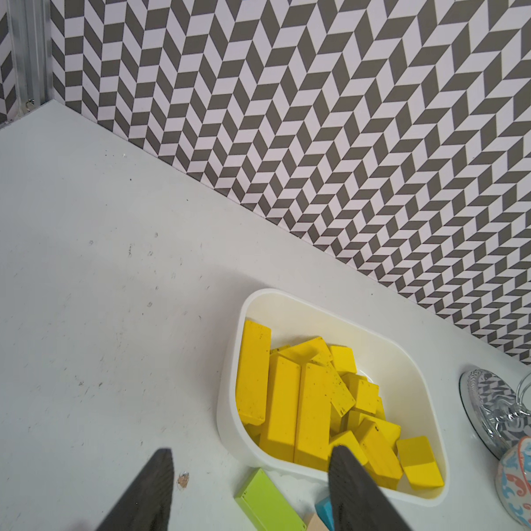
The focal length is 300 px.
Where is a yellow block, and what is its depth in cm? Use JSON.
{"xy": [416, 456], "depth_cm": 30.0}
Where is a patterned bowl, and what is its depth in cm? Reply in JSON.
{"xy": [525, 491], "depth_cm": 35.7}
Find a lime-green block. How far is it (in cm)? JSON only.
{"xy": [263, 504], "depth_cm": 25.7}
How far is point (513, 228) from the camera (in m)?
0.46
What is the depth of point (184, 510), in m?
0.24
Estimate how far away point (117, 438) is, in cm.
24.6
